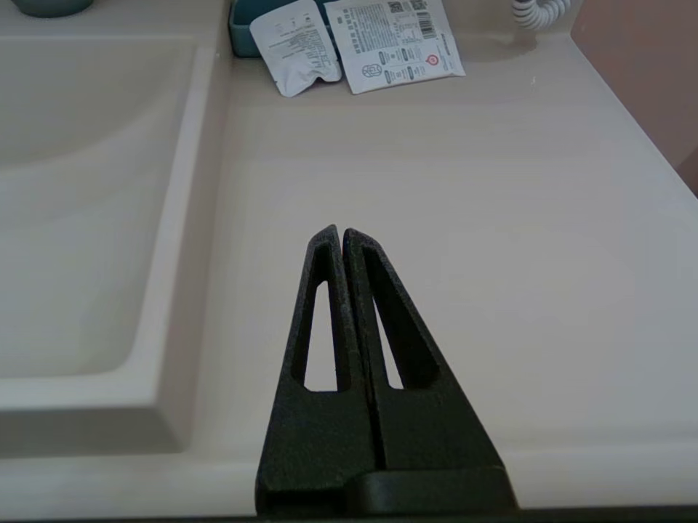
From where this photo was taken, how far away is the bare counter @ (462, 219)? Answer: The camera is 35.2 cm from the bare counter @ (462, 219).
What distance is there between the bare counter @ (462, 219) and the spot at pixel (645, 161)? Answer: I'd say 18.0 cm.
Where along the depth axis is the spot at pixel (212, 200), counting from the camera? Answer: About 33.7 cm from the camera.
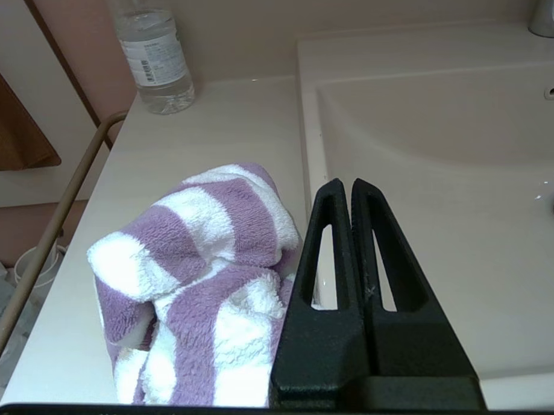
From where this photo was taken, how far away is the smooth beige desk @ (209, 126)? Answer: The camera is 51.3 cm from the smooth beige desk @ (209, 126).
What distance is there between the smooth beige desk @ (209, 126) and the large rectangular beige sink basin @ (468, 271)? Answer: I'd say 35.1 cm.
Where along the depth axis is the spot at pixel (223, 29), counting from the camera? Answer: About 53.7 cm from the camera.
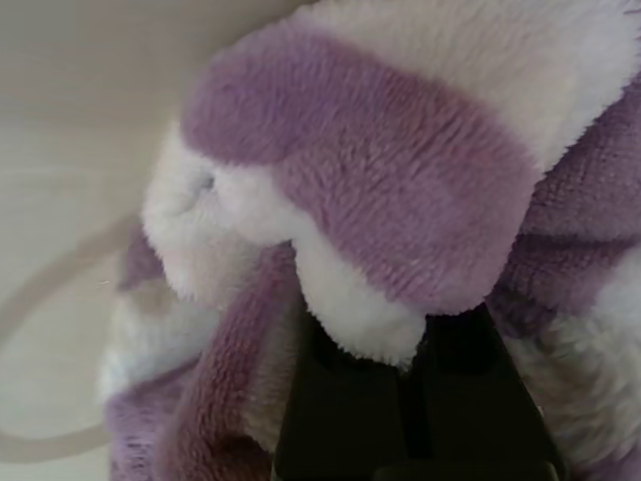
From where this photo was taken, how far away is the spot at pixel (63, 468)? Answer: The camera is 16.7 cm from the spot at pixel (63, 468).
What distance is there between the spot at pixel (33, 469) and the spot at pixel (71, 266)? Answer: I'd say 6.7 cm.
Where along the depth axis is the spot at pixel (33, 469), counting from the camera? Answer: About 16.7 cm from the camera.
